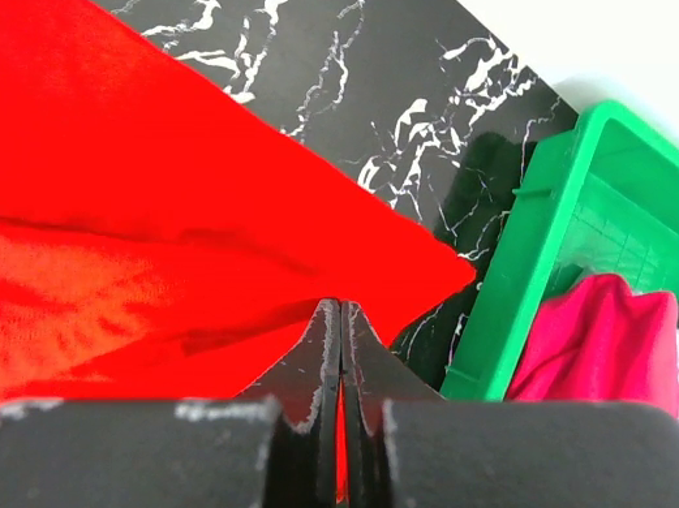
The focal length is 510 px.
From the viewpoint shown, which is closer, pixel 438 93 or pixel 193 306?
pixel 193 306

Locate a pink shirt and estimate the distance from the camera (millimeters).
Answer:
[601,334], 306 millimeters

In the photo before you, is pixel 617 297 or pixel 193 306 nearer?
pixel 193 306

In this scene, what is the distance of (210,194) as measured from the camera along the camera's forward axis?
275mm

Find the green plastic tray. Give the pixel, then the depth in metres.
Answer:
[536, 267], 0.281 metres

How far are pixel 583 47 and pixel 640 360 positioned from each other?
192 millimetres

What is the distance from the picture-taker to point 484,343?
12.02 inches

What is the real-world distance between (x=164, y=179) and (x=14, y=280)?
8.5 centimetres

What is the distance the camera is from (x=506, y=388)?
276 millimetres

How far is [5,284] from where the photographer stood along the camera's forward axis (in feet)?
0.78

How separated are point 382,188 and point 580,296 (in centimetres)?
14.7

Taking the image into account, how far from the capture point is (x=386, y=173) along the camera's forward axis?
31.5 cm

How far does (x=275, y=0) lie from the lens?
0.935 ft

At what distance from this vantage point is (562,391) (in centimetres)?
29.7

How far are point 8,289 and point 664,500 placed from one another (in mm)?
273

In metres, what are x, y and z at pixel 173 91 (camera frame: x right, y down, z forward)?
(-0.087, -0.085, 0.266)

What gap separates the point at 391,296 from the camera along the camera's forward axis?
29.9cm

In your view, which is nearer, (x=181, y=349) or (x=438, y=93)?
(x=181, y=349)

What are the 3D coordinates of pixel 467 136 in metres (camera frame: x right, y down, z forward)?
(0.084, -0.078, 0.334)
